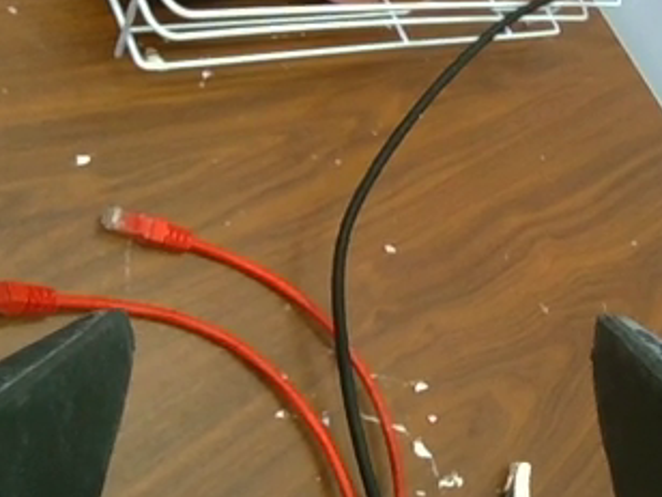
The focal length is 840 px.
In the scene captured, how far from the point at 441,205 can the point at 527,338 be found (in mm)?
101

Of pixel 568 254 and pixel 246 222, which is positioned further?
pixel 568 254

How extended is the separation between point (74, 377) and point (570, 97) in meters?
0.603

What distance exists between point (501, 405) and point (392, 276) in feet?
0.333

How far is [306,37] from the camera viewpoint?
53.7cm

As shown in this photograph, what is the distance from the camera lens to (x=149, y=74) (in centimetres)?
46.7

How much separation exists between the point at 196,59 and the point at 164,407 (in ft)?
0.664

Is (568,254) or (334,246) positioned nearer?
(334,246)

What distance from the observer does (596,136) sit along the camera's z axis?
2.171 ft

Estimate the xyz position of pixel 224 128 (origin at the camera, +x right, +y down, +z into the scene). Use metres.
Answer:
(-0.059, -0.068, 0.477)

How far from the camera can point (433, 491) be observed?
45.2cm

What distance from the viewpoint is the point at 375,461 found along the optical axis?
44.2 centimetres

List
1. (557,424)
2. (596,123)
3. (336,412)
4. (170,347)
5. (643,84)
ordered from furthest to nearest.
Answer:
1. (643,84)
2. (596,123)
3. (557,424)
4. (336,412)
5. (170,347)

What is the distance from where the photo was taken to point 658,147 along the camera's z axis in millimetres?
704

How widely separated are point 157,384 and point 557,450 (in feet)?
0.818

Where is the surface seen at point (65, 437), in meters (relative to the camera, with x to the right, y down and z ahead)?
(-0.038, 0.027, 0.125)

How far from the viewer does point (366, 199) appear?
1.672 feet

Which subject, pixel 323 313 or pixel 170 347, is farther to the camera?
pixel 323 313

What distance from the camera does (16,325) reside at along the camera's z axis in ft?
1.247

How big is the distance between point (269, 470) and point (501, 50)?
385 millimetres

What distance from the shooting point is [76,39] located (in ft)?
1.481

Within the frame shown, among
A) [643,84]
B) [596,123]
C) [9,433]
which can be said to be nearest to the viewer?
[9,433]

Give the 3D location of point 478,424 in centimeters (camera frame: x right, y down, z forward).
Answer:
(8.6, 10.1, 48.4)
